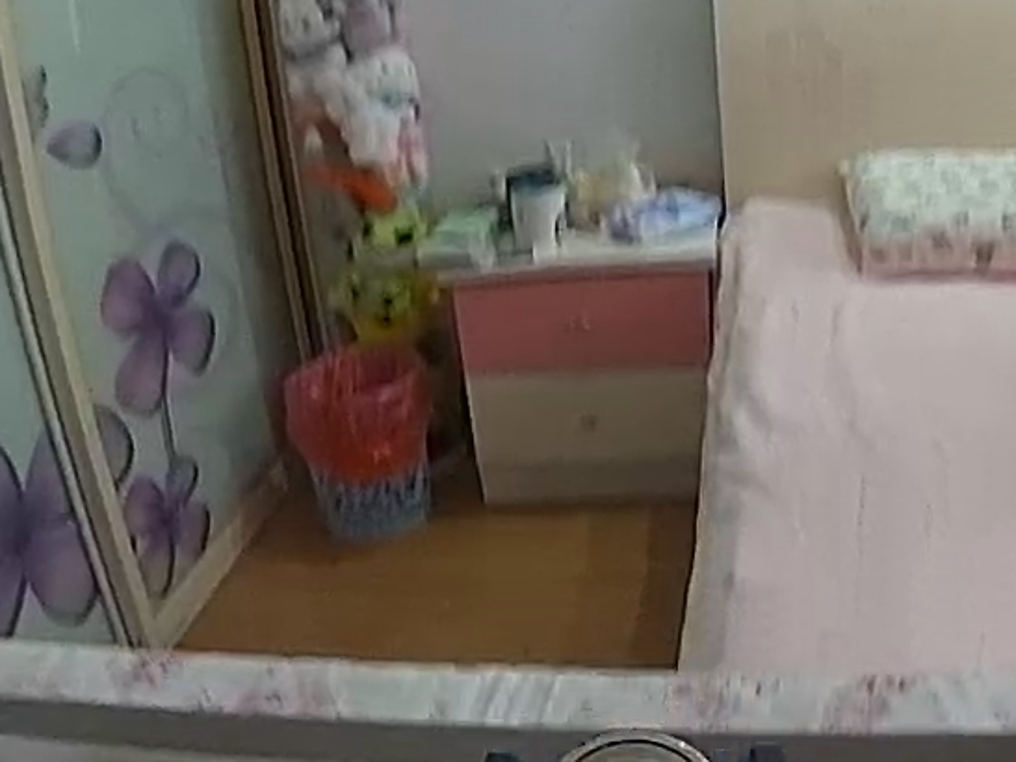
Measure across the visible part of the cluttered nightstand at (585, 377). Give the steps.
True size ≈ 46.3 cm
Endpoints: (580, 236), (590, 498)
Size in the image = √((590 - 580)² + (498 - 236)²) = 262 px
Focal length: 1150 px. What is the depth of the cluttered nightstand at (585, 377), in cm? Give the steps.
Distance from the camera = focal length · true size / size in the image = 1150 · 46.3 / 262 = 203.2 cm
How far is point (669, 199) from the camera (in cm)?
202.5
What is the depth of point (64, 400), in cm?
148.7
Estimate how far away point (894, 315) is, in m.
1.525
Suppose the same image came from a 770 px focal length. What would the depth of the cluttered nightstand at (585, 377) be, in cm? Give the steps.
Distance from the camera = focal length · true size / size in the image = 770 · 46.3 / 262 = 136.1 cm
